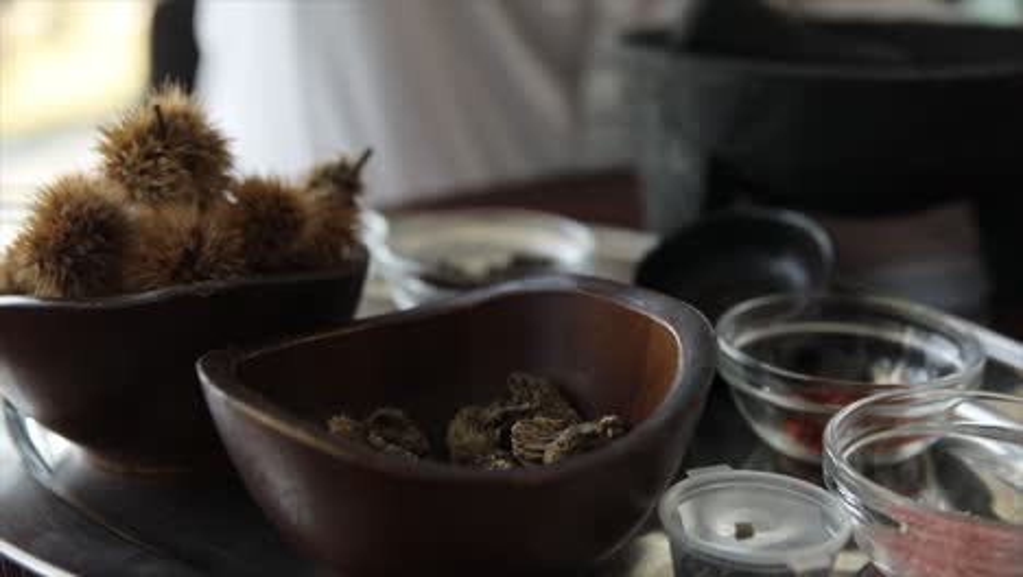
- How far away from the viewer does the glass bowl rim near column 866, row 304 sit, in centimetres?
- 67.1 centimetres
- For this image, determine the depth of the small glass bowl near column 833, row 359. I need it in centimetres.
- 66.4 centimetres
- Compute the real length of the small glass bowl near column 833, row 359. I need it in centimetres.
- 9.2 centimetres
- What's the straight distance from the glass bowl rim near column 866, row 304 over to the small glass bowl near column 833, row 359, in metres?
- 0.025 metres
